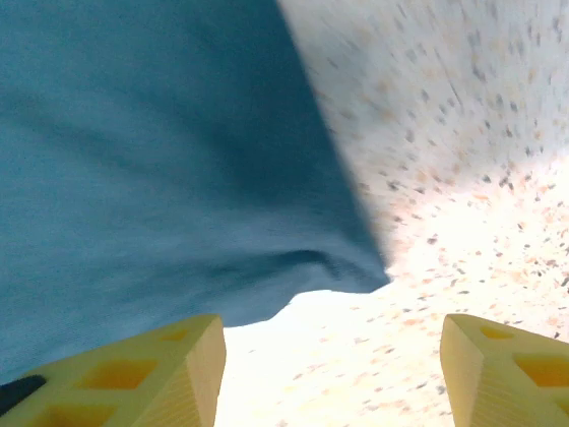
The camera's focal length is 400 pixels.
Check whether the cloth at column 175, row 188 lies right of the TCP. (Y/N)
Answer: N
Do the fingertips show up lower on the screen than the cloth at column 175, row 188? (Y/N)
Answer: Y
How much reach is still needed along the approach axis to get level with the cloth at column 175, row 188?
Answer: 0.047 m
